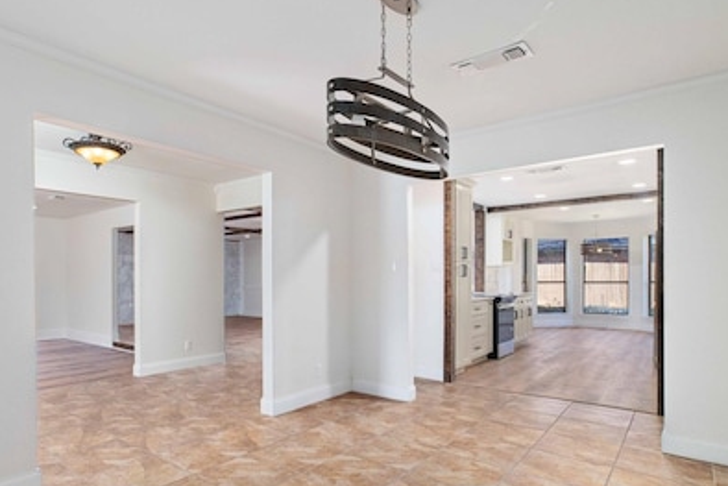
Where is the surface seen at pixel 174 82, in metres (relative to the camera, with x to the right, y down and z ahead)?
(-1.34, -1.11, 3.15)

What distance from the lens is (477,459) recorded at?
3.30 meters

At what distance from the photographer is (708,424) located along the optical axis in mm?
3630

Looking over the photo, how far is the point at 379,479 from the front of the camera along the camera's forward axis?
2862mm

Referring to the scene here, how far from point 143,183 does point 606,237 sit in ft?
34.7

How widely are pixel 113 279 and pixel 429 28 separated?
22.1ft

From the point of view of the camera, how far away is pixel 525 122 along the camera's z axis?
445 centimetres

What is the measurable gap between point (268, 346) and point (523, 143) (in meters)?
2.87

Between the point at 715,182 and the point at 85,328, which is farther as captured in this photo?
the point at 85,328

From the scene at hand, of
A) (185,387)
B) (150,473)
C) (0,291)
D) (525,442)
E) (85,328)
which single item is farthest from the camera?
(85,328)

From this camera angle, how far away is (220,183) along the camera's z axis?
21.8 feet

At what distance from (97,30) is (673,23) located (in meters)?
3.13

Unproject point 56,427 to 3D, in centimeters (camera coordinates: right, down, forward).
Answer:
(-256, 154, 337)

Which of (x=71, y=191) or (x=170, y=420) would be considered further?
(x=71, y=191)

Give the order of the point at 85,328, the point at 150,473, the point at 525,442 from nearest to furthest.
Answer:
the point at 150,473
the point at 525,442
the point at 85,328

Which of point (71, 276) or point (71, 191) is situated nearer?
point (71, 191)

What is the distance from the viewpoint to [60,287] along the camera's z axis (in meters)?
8.27

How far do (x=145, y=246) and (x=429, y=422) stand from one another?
407cm

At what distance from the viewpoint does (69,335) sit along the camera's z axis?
26.9 ft

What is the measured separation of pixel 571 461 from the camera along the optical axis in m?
3.39

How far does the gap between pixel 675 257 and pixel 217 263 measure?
206 inches

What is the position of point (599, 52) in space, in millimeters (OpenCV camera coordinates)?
(1364, -1128, 3254)

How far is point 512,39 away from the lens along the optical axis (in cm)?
299
